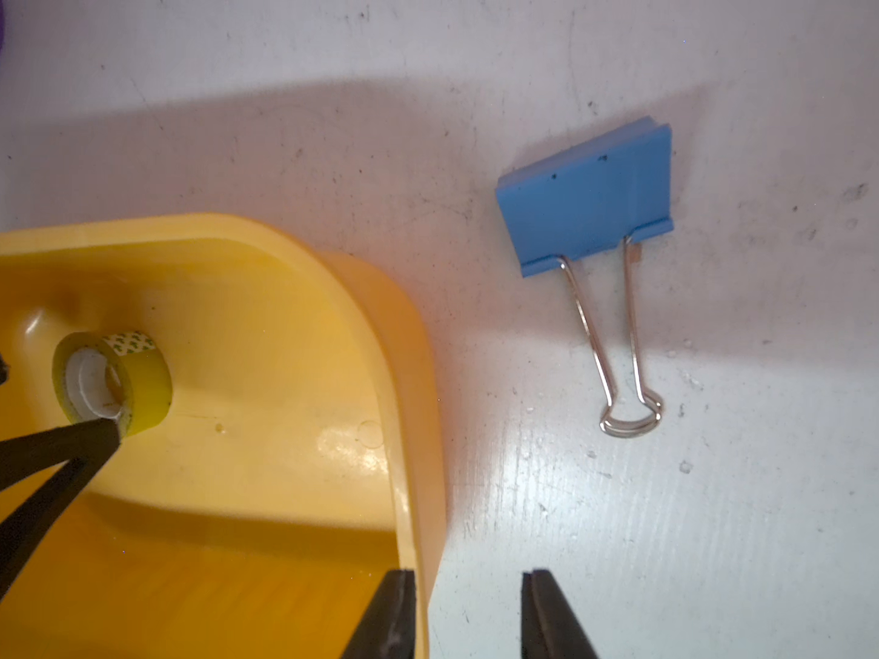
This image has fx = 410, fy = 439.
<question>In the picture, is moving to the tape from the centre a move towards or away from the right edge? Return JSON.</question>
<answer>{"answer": "away from"}</answer>
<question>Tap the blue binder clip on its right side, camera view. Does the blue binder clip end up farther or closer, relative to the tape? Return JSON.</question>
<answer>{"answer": "closer"}</answer>
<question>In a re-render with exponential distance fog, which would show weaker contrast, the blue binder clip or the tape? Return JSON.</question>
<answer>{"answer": "the tape"}</answer>
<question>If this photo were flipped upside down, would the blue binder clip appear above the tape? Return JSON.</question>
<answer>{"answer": "no"}</answer>
